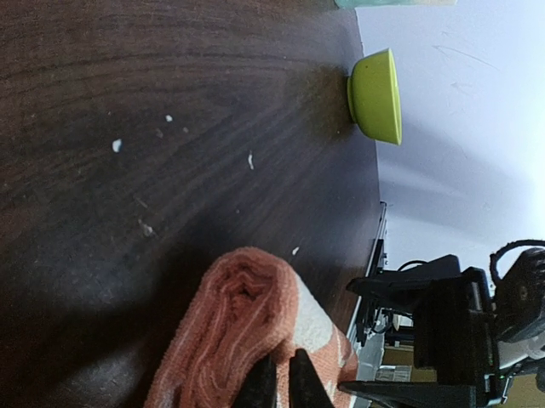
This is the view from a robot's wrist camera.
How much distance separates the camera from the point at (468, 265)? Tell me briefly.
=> The point at (468, 265) is at a depth of 22.8 inches.
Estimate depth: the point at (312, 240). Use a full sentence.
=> The point at (312, 240) lies at roughly 7.9 inches from the camera.
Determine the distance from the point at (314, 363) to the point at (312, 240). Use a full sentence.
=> The direct distance between the point at (314, 363) and the point at (312, 240) works out to 4.0 inches.
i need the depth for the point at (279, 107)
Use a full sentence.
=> The z-distance from the camera to the point at (279, 107) is 5.9 inches.
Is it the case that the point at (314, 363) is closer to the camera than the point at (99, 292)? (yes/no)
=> No
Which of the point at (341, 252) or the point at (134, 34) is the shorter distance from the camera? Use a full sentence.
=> Looking at the point at (341, 252) and the point at (134, 34), the camera sits closer to the point at (134, 34).
